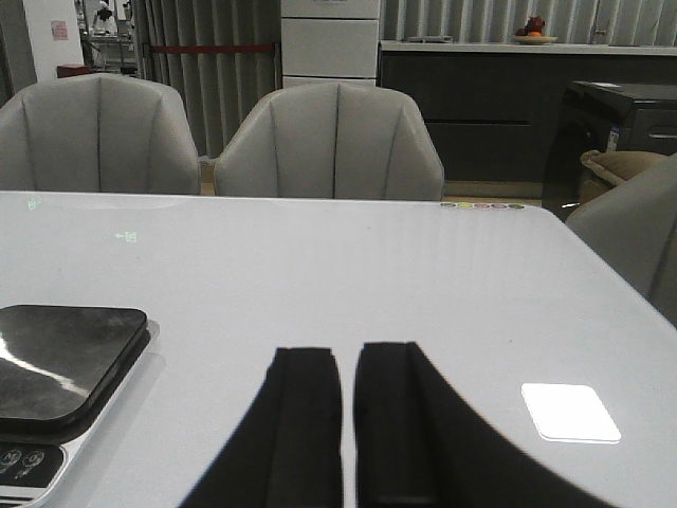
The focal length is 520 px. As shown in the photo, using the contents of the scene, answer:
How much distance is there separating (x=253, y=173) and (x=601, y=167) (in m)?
1.049

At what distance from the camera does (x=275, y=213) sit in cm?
81.8

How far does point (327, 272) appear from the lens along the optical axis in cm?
62.3

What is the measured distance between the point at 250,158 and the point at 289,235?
0.424 m

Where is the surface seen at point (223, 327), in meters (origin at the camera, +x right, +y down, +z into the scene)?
(-0.108, 0.083, 0.504)

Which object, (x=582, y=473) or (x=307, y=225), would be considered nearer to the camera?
(x=582, y=473)

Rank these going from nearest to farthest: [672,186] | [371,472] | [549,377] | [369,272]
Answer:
[371,472] < [549,377] < [369,272] < [672,186]

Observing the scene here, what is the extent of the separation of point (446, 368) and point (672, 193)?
0.490 metres

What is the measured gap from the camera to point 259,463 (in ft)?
0.252

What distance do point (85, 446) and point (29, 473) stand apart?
3.4 cm

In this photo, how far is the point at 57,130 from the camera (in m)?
1.140

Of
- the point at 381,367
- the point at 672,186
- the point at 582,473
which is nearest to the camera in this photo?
the point at 381,367

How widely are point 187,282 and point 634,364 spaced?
0.455 meters

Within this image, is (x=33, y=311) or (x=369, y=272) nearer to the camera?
(x=33, y=311)

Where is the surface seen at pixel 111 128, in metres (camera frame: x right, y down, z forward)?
(-0.493, -0.249, 1.155)

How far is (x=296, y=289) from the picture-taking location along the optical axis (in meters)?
0.582

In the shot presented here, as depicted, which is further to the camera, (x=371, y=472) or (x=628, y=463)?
(x=628, y=463)

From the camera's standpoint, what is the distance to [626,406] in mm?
410

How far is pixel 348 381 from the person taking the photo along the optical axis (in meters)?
0.432

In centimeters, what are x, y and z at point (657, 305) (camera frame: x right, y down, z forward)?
(46.6, 9.2, 75.9)

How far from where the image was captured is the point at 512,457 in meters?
0.073

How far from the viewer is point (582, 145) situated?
1863 millimetres

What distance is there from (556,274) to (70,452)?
0.533 metres
